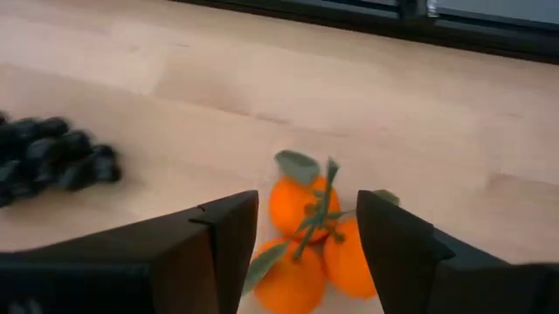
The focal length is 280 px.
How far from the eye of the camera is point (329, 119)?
0.729ft

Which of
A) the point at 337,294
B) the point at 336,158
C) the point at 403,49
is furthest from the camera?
the point at 403,49

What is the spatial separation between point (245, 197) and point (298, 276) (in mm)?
80

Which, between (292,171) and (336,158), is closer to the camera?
(292,171)

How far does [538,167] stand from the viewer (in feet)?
0.660

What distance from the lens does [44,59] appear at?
257 millimetres

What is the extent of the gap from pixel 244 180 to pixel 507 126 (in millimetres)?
203

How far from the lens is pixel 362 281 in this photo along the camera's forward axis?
154 millimetres

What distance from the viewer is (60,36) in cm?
26.7

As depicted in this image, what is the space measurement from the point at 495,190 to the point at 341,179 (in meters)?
0.107

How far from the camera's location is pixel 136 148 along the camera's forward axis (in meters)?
0.221

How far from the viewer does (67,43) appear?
0.865 ft

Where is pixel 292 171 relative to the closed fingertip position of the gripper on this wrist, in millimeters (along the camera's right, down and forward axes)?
(-3, -9, 65)

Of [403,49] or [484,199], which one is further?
[403,49]

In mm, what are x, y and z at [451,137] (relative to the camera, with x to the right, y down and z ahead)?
(130, -14, 212)

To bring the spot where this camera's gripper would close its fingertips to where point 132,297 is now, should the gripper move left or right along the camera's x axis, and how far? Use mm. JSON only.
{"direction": "left", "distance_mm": 29}

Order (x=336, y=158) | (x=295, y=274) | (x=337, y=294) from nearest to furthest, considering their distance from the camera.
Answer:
(x=295, y=274) → (x=337, y=294) → (x=336, y=158)

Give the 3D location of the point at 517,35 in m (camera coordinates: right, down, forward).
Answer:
(0.188, -0.095, 0.220)

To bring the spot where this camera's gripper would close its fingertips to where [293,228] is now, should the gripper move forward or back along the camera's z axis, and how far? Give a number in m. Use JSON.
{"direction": "forward", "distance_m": 0.055}

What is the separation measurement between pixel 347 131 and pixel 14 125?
22.3 centimetres

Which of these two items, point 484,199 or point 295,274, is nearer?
point 295,274

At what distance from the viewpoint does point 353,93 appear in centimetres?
23.0

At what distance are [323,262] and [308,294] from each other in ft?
0.070

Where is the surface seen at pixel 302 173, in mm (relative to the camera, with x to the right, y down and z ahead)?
(14, 10, 173)

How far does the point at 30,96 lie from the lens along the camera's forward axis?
0.243m

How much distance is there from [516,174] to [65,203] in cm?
33.0

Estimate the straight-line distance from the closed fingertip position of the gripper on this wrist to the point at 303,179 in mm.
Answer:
62
